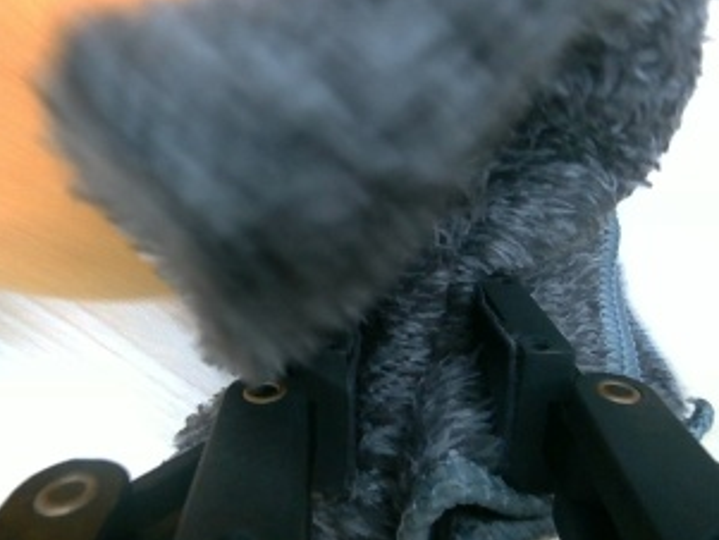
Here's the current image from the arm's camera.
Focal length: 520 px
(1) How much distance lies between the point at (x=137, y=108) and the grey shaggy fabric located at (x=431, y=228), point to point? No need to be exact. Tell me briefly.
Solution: Somewhere around 5 cm.
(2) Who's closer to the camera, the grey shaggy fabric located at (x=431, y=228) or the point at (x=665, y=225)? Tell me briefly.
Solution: It looks like the grey shaggy fabric located at (x=431, y=228) is nearer.
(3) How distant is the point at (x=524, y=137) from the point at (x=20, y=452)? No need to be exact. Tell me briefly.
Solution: approx 14 cm
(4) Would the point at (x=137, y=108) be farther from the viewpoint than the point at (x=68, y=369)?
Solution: nope
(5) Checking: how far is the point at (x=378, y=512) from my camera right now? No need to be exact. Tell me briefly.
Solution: That's 8 cm.
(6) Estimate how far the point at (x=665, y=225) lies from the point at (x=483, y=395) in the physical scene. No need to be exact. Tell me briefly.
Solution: Estimated: 10 cm.
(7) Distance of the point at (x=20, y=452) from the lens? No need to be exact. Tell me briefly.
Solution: The point at (x=20, y=452) sits about 13 cm away.
